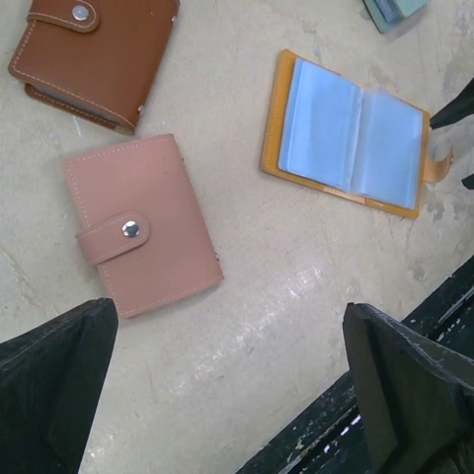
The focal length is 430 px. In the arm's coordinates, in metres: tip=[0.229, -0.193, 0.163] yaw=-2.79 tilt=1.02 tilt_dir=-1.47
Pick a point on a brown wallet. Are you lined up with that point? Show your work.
Brown wallet: at (89, 53)
Where the gripper would land if it went straight down: (159, 302)
Offset right in the image ≈ -0.050 m
Offset up in the image ≈ 0.155 m
Image right, in the arm's axes = (cos(yaw), sin(yaw)) = (cos(-2.79), sin(-2.79)) = (-0.939, -0.344)
Image up, in the arm's axes = (-sin(yaw), cos(yaw)) = (0.344, -0.939)
Move = offset right · image right + offset up · image up = -0.050 · (-0.939, -0.344) + 0.155 · (0.344, -0.939) = (0.100, -0.128) m
New position = tip + move = (0.229, -0.193) + (0.100, -0.128) = (0.329, -0.321) m
Length of the move = √(0.100² + (-0.128)²) = 0.162 m
Lined up (within 0.02 m)? 0.162 ≥ 0.02, so no
